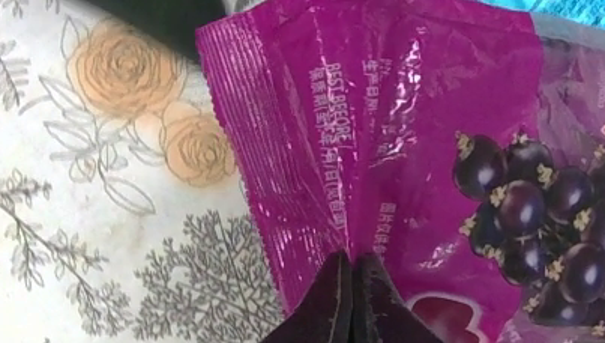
### camera to the purple grape candy bag at (497, 166) distance pls
0.155 metres

### How long would a straight line from pixel (17, 253) to the purple grape candy bag at (497, 166) be?
0.165 metres

### What's the length of the vector from pixel (36, 197) to pixel (77, 307)?
0.041 metres

### How much is the distance from pixel (512, 109) to pixel (24, 200)?
0.168 metres

